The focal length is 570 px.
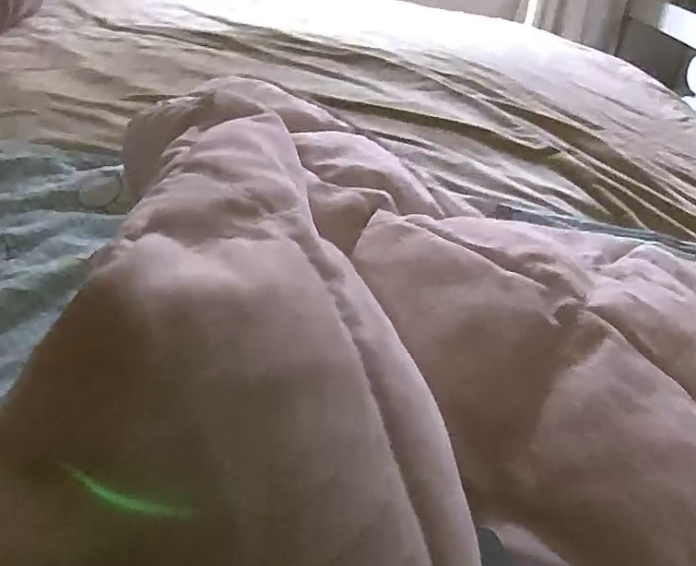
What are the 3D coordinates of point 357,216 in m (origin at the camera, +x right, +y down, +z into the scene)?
(0.003, -0.021, 0.175)

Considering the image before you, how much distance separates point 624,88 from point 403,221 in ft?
3.69

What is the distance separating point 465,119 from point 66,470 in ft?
2.08

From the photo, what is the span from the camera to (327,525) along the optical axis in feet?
0.20

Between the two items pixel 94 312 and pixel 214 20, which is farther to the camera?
pixel 214 20

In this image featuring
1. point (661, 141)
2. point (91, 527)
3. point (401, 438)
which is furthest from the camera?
point (661, 141)

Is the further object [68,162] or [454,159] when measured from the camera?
[454,159]

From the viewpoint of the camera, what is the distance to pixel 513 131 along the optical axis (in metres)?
0.63

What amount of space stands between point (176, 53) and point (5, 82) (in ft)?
0.79

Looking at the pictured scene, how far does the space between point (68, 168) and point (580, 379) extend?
0.42 m

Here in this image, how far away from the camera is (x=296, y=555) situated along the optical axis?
0.06 meters

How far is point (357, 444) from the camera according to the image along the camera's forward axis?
0.07 metres

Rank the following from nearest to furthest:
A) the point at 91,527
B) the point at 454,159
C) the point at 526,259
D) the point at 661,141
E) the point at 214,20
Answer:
the point at 91,527
the point at 526,259
the point at 454,159
the point at 661,141
the point at 214,20

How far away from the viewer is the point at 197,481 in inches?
2.37

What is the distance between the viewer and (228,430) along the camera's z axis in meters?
0.07

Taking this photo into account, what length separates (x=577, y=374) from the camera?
0.12m

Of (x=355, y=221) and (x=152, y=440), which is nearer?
(x=152, y=440)

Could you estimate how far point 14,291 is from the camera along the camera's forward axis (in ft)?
0.97

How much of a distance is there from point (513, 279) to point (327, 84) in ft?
1.91

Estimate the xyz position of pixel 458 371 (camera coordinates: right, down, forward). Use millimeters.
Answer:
(26, 20, 129)

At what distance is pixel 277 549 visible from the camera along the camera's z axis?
0.06 meters

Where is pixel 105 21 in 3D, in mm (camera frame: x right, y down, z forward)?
(-422, -489, 891)
